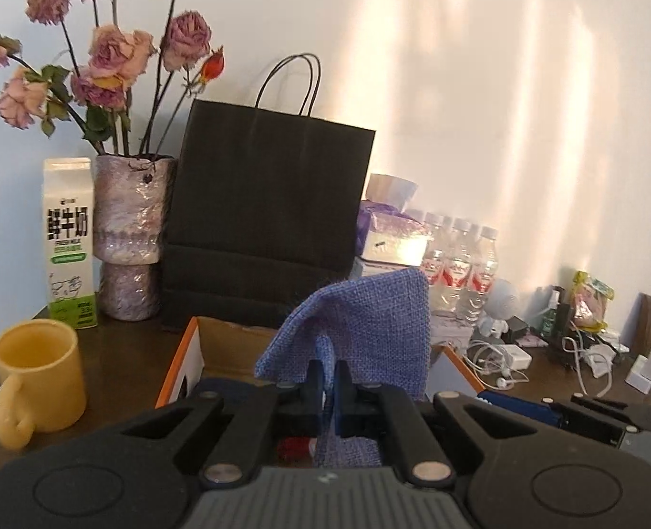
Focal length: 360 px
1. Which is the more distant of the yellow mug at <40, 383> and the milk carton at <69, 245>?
I think the milk carton.
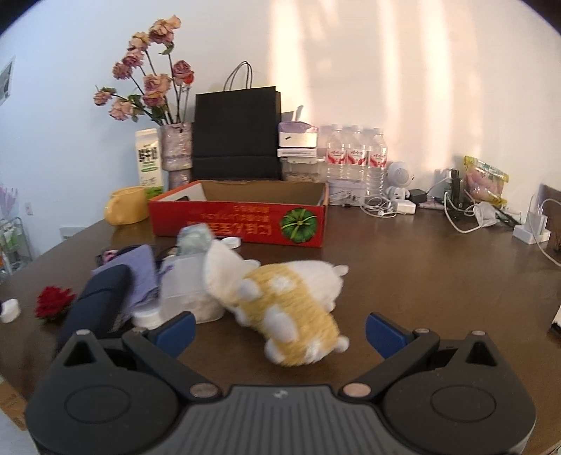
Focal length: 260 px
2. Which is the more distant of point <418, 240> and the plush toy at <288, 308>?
I think point <418, 240>.
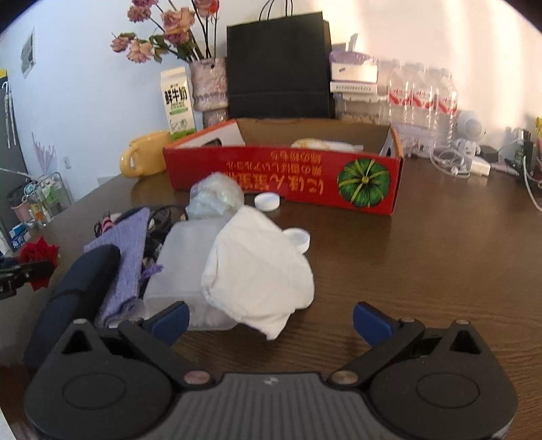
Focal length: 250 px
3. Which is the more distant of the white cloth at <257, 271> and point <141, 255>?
I think point <141, 255>.
